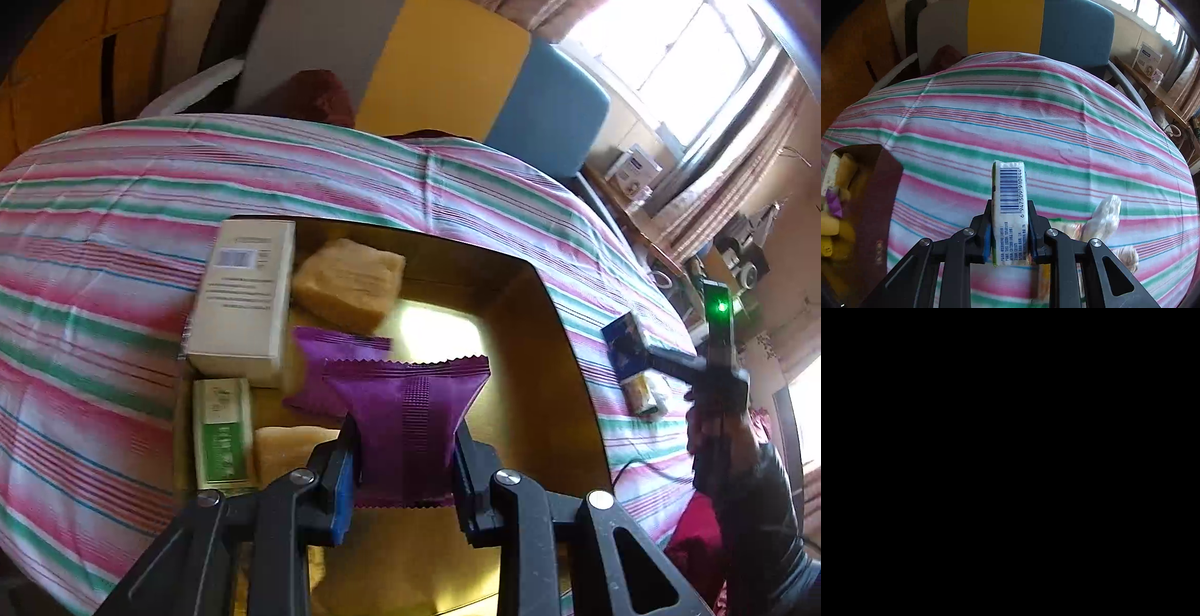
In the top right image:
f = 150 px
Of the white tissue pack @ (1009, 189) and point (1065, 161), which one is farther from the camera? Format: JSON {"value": "point (1065, 161)"}
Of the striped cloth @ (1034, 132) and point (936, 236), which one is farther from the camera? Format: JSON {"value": "striped cloth @ (1034, 132)"}
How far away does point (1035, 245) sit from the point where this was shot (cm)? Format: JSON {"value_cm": 6.9}
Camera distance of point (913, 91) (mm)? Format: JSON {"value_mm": 275}
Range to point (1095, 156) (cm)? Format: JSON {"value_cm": 20.1}
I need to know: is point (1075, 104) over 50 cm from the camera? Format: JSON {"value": false}
